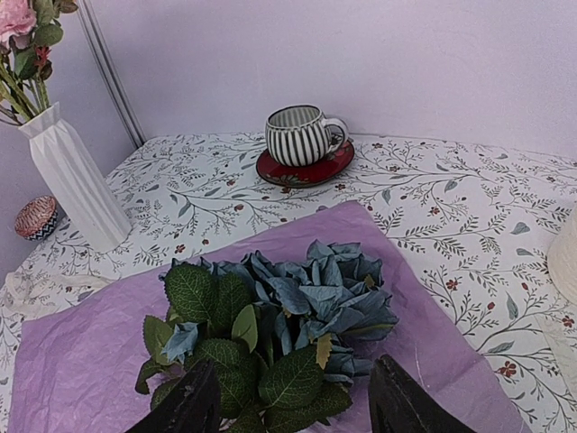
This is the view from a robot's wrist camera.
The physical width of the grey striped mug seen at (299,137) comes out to twelve centimetres.
